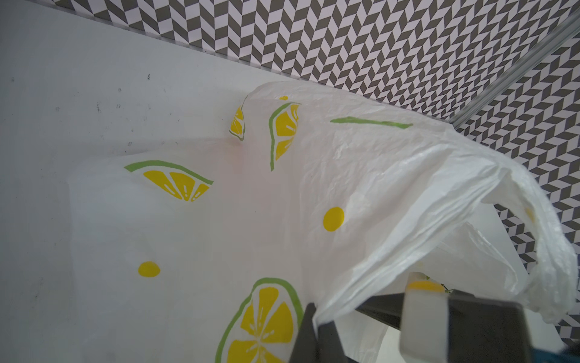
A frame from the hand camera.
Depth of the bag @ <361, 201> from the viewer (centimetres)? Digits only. 9.9
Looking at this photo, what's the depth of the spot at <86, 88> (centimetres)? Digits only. 30.3
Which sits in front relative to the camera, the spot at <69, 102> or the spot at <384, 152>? spot at <384, 152>
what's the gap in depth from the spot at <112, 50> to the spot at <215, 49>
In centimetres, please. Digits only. 8.7
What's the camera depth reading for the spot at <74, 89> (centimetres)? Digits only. 29.6
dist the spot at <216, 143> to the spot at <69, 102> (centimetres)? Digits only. 19.5
